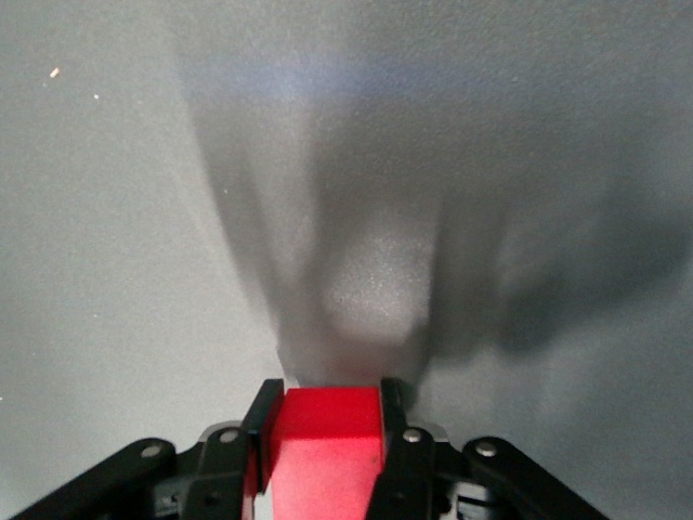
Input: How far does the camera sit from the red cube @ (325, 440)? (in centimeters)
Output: 12.5
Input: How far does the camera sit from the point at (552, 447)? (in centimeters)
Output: 15.4
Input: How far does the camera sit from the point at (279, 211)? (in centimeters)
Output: 12.5
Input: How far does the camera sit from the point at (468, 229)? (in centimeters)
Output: 11.7
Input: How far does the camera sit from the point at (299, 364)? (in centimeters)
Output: 15.5
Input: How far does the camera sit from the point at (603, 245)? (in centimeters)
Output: 11.2
